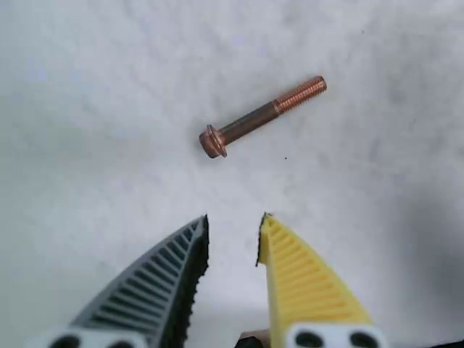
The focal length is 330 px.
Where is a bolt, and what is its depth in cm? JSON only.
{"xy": [260, 117], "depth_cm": 18.5}
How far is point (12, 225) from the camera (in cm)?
22.3
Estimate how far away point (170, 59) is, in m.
0.185
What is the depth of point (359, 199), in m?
0.207
